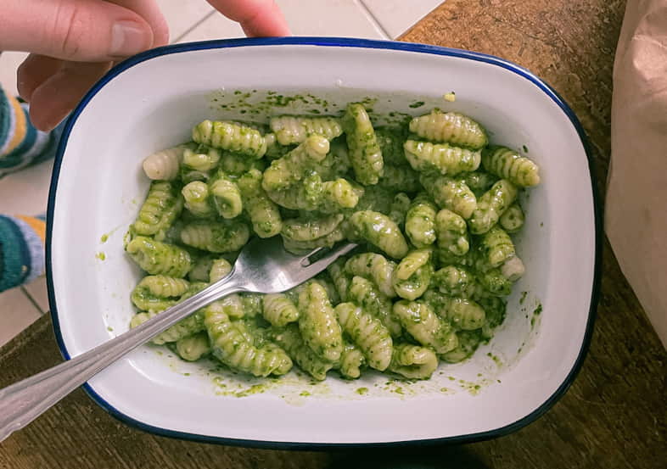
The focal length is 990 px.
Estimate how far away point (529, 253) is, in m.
0.369
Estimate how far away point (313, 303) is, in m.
0.364
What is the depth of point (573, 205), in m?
0.350
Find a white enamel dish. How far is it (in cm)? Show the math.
Pixel: (297, 402)
Edges: (51, 211), (594, 275)
Apparent span = √((594 − 51)² + (275 − 211)²) = 547 px
True span ≈ 19.6 cm
Distance from the camera = focal length × true span / apparent span = 990 × 19.6 / 547 = 35.5 cm
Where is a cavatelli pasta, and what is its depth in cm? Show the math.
Pixel: (243, 348)
Edges: (204, 324), (284, 373)
Apparent span = √((284 − 204)² + (373 − 324)²) = 94 px
True span ≈ 3.5 cm
Distance from the camera = focal length × true span / apparent span = 990 × 3.5 / 94 = 36.9 cm
